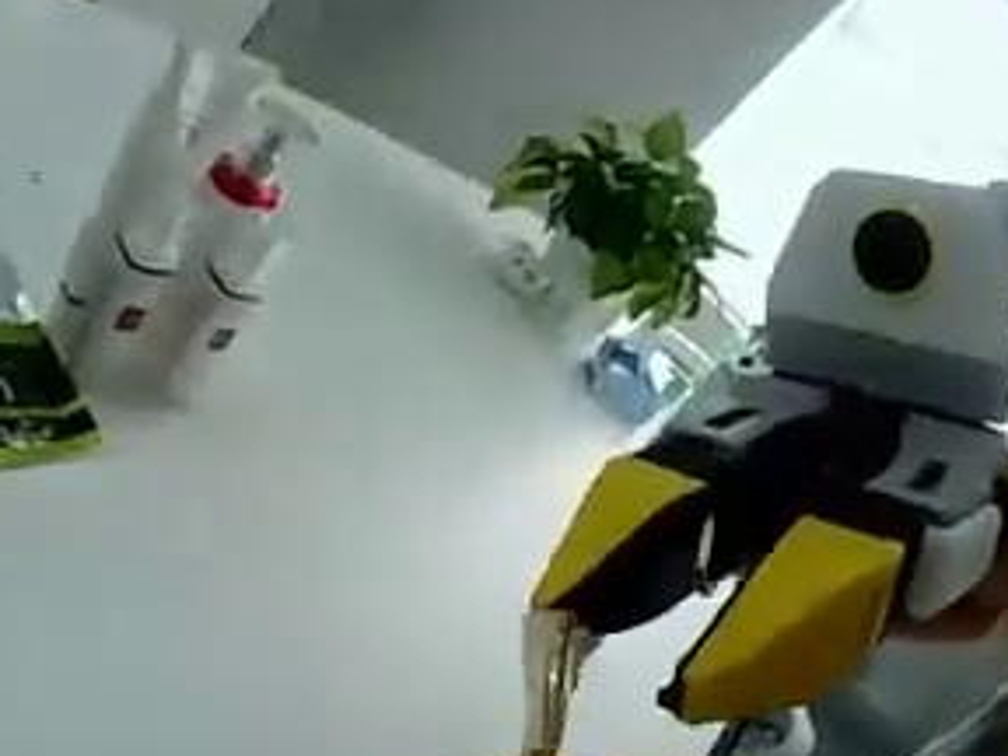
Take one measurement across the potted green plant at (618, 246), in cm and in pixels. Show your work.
Actual size ~ 31.0 cm
Edges: (583, 132), (640, 316)
Size in pixels = sqrt((640 - 583)**2 + (316 - 132)**2) = 193 px
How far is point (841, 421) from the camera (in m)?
0.19
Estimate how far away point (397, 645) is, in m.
0.38
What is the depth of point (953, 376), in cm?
17.4
